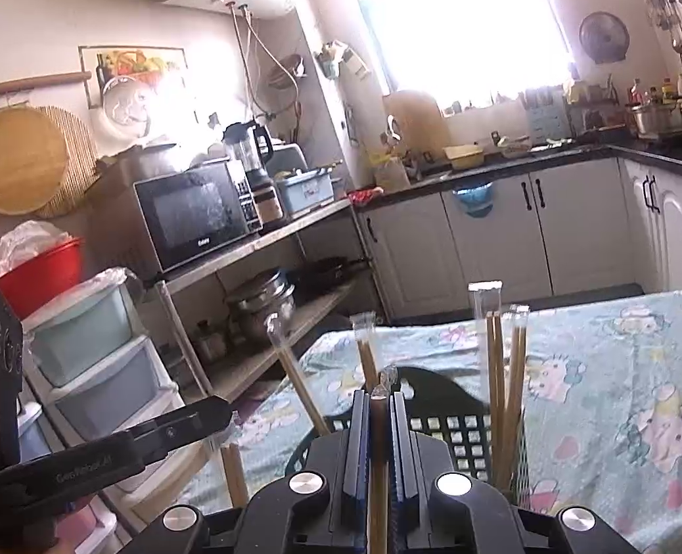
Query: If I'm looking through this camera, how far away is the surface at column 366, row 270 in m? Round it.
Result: 1.95 meters.
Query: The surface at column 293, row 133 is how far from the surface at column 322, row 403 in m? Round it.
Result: About 1.87 meters.
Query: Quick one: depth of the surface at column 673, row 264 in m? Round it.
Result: Approximately 0.92 meters.
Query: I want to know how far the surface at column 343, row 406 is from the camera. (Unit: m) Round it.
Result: 0.57 meters, roughly.
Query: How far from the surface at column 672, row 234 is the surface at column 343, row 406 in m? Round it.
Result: About 1.08 meters.
